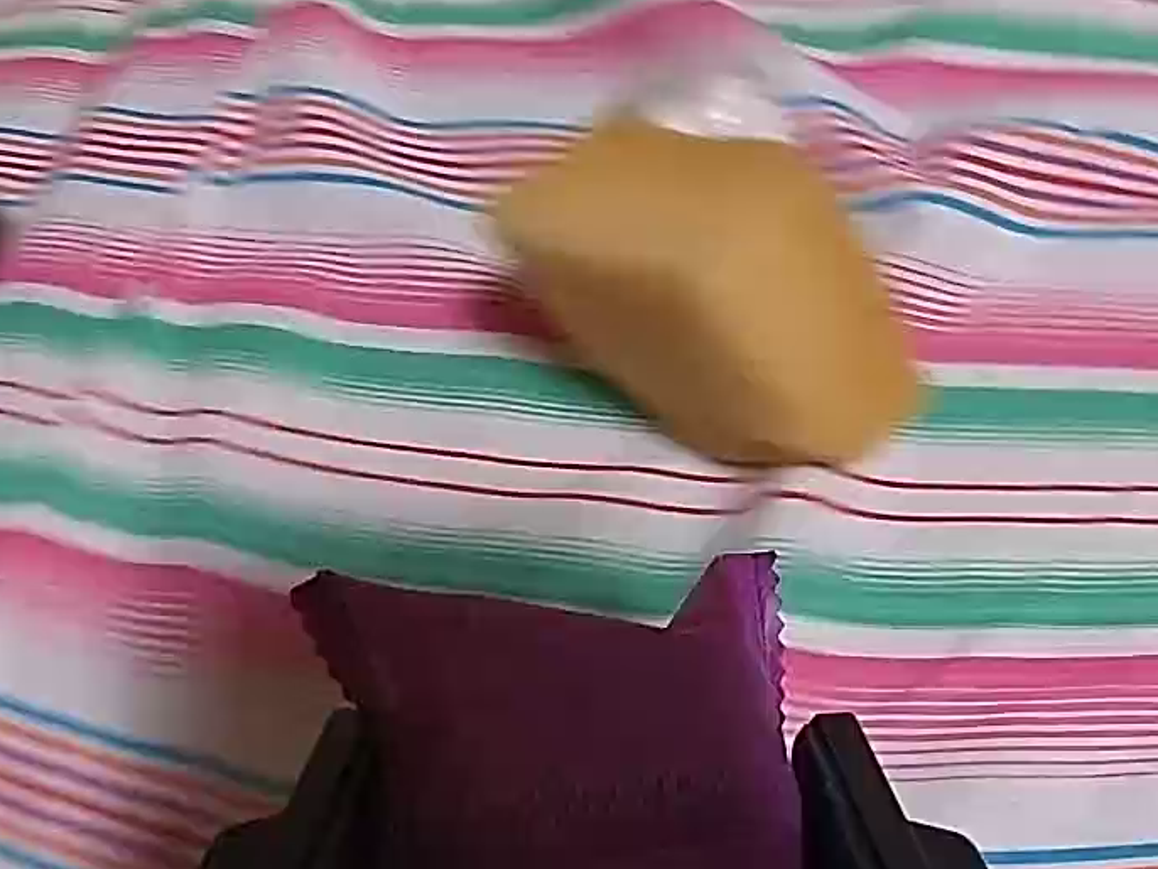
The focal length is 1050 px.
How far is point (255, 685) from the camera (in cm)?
19.6
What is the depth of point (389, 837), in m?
0.098
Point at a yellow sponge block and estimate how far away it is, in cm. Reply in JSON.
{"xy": [713, 311], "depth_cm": 16.7}
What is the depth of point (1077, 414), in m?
0.209
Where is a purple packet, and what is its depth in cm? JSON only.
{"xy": [578, 766], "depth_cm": 9.7}
